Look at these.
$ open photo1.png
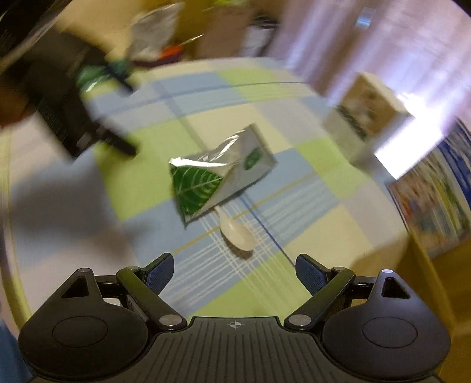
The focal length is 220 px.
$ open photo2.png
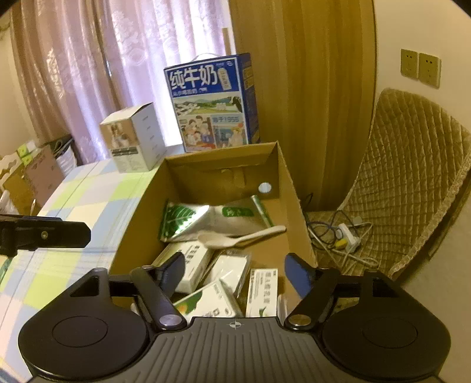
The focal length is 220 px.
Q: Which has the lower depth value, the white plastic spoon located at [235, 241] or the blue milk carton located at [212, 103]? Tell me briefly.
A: the white plastic spoon
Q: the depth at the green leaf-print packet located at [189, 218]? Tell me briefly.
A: It's roughly 35.1 centimetres from the lens.
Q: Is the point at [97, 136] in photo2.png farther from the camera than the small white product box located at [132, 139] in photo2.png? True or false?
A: True
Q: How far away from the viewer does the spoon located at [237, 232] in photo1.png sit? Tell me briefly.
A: Maybe 28.4 centimetres.
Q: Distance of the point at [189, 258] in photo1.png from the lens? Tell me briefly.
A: About 24.9 centimetres from the camera.
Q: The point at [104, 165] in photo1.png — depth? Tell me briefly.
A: Maybe 27.2 centimetres.
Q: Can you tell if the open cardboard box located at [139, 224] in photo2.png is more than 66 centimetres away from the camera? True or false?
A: False
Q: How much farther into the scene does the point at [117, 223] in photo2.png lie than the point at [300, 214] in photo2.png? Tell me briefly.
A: Approximately 23.2 centimetres.
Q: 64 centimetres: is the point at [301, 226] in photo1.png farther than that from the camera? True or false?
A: False
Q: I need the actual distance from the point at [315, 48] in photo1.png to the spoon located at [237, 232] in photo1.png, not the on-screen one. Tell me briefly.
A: approx 142.6 centimetres
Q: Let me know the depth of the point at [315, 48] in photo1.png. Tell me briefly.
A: That's 110.2 centimetres.
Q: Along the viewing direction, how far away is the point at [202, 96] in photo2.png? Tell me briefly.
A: About 52.3 centimetres.
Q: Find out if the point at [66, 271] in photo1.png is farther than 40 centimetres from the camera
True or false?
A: False
